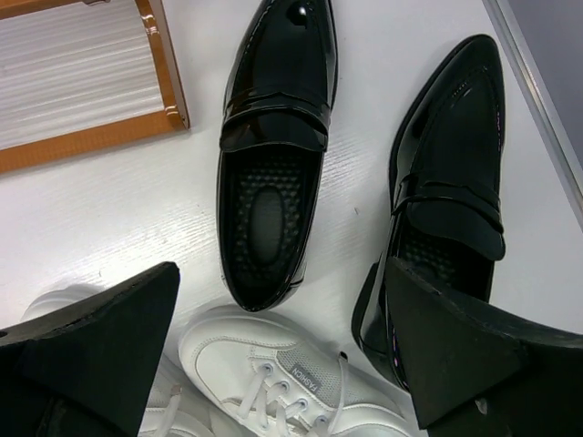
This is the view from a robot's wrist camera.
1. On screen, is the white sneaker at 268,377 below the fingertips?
Yes.
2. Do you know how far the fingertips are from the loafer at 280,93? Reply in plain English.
Straight-line range from the fingertips to the loafer at 280,93: 17.3 cm.
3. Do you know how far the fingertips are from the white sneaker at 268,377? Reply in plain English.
Straight-line range from the fingertips to the white sneaker at 268,377: 18.2 cm.
